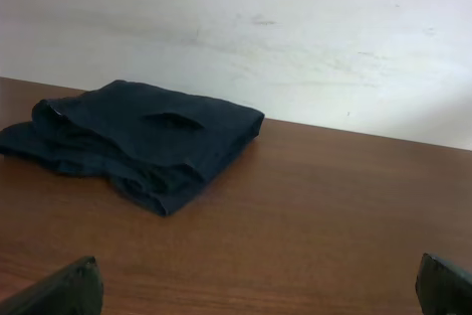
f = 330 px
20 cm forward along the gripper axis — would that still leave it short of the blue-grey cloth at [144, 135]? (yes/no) yes
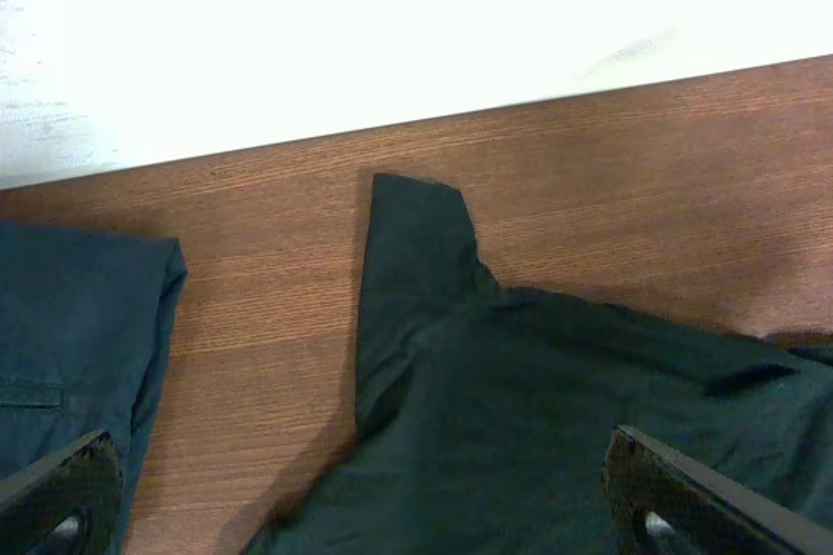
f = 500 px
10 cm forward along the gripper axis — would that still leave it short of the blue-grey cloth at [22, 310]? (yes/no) yes
